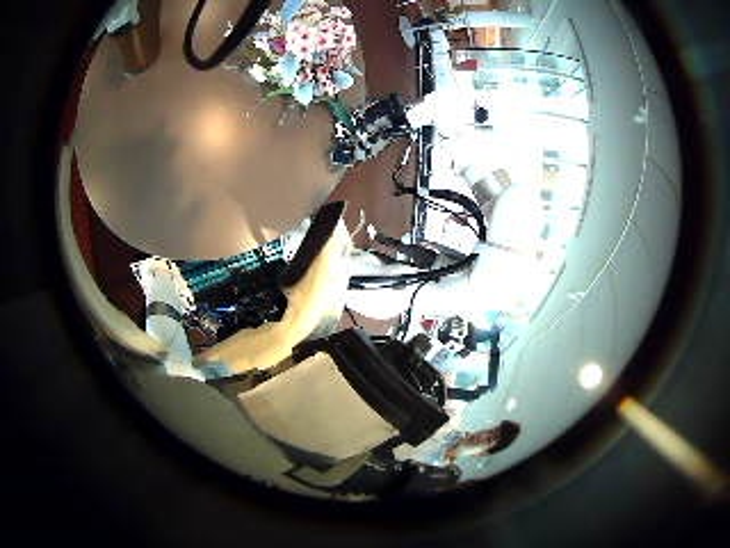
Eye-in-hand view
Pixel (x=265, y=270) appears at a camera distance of 462 mm.
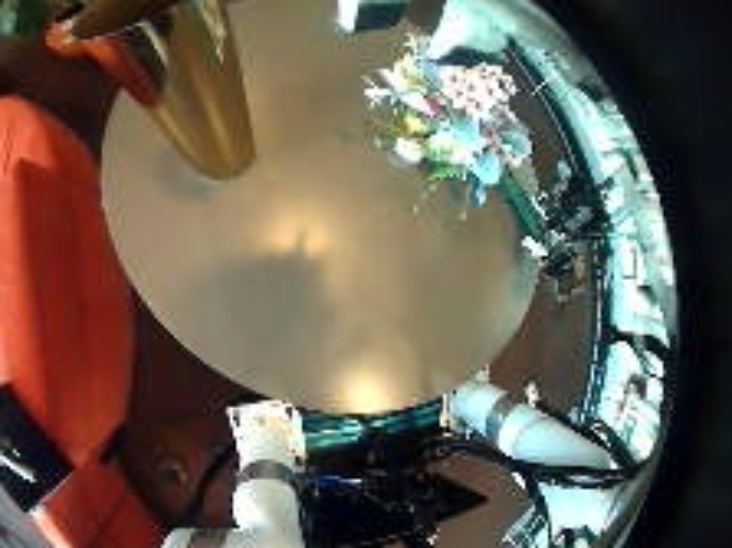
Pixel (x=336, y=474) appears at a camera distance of 434 mm.
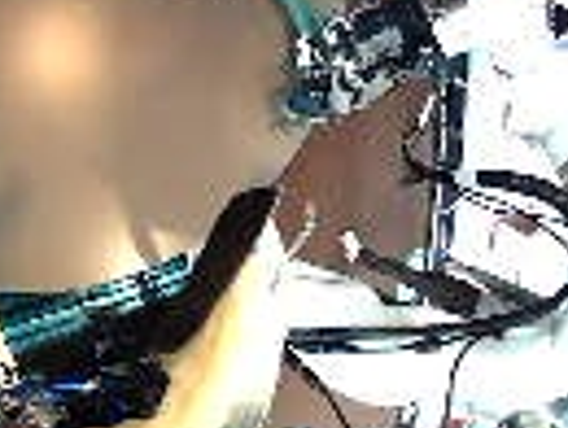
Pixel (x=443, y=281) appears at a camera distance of 1703 mm.
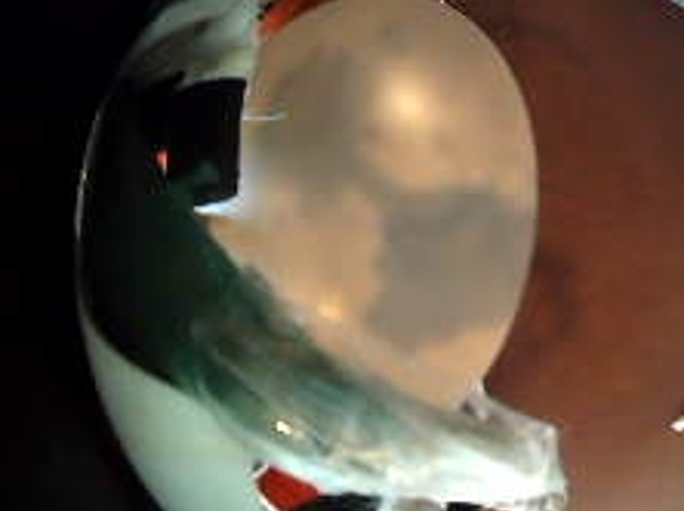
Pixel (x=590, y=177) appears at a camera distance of 570 mm.
